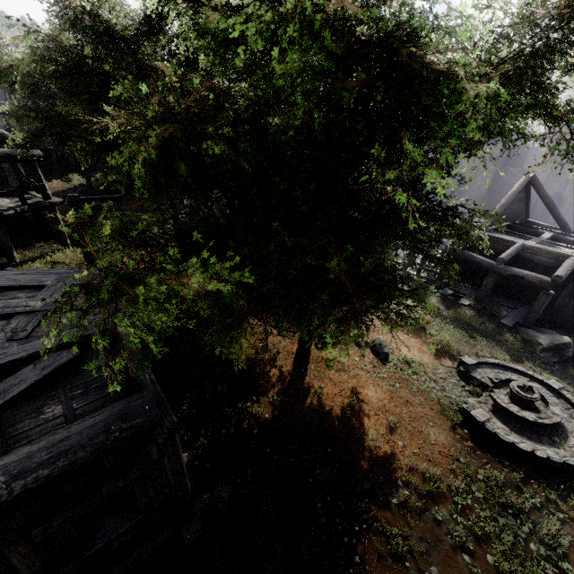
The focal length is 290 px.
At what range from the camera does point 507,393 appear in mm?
9469

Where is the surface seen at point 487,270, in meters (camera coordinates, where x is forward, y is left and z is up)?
(14.81, -10.35, 0.86)

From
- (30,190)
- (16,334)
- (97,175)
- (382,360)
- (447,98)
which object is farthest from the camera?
(97,175)

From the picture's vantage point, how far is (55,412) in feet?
14.0

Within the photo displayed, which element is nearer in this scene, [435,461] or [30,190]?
[435,461]

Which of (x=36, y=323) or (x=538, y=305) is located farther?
(x=538, y=305)

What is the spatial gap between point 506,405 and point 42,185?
2197 centimetres

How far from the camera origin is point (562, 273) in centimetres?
1266

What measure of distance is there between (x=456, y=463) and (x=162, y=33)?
18529 millimetres

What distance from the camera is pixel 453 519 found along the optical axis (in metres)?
6.52

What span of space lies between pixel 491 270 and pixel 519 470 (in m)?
9.93

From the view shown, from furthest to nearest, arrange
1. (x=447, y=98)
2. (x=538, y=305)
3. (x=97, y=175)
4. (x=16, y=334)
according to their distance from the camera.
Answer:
(x=97, y=175) > (x=538, y=305) > (x=16, y=334) > (x=447, y=98)

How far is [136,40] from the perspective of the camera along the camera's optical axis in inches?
436

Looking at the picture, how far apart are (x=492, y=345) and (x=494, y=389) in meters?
4.22

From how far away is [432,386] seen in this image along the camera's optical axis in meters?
10.1

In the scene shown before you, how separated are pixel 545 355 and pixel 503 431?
21.1 ft

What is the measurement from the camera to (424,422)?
8.72 meters

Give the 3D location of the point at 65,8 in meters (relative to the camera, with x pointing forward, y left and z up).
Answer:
(9.09, 7.03, 8.82)

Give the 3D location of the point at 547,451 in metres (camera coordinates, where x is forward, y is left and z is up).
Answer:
(7.76, -7.04, -4.45)

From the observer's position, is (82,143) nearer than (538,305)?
Yes

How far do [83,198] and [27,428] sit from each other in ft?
24.6

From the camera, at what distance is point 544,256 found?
576 inches

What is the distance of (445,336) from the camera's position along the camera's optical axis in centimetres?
1273
